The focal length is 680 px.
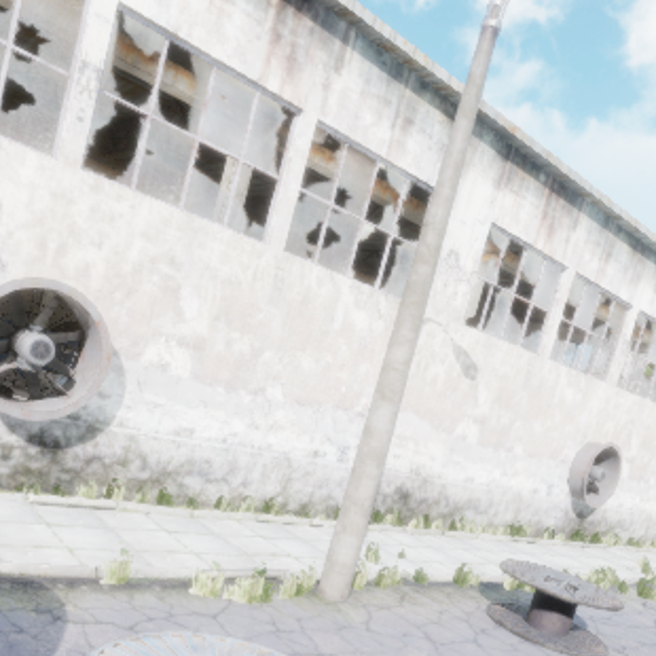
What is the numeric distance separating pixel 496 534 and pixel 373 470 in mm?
11356

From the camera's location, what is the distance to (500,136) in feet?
57.4

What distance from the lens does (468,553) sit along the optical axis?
619 inches

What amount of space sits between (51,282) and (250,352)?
13.9 ft

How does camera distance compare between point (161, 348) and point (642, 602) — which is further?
point (642, 602)

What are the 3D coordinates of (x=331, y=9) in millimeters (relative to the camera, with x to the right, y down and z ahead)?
(64, -5817, 14079)

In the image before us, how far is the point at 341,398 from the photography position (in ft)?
50.3

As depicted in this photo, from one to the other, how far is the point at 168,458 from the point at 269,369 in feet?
9.11

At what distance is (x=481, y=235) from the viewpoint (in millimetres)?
17514

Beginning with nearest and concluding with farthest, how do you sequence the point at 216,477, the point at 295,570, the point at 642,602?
the point at 295,570 < the point at 216,477 < the point at 642,602

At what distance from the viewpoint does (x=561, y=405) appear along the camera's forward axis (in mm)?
20745

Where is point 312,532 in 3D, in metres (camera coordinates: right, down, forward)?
(-0.33, 4.34, 13.72)

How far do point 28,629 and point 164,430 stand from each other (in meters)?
6.40

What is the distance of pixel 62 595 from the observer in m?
7.43

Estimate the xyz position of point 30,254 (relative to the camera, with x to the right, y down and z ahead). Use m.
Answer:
(-4.70, -1.05, 11.10)

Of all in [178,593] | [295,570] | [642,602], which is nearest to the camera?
[178,593]

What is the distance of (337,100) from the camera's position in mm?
14430

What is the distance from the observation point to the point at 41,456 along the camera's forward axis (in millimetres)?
11377

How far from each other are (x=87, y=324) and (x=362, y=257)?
27.5 m

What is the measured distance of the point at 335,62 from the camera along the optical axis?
1431cm

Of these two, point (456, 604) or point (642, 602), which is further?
point (642, 602)

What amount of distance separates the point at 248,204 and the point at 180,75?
17.6 meters

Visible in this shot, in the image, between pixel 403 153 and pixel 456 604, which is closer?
pixel 456 604
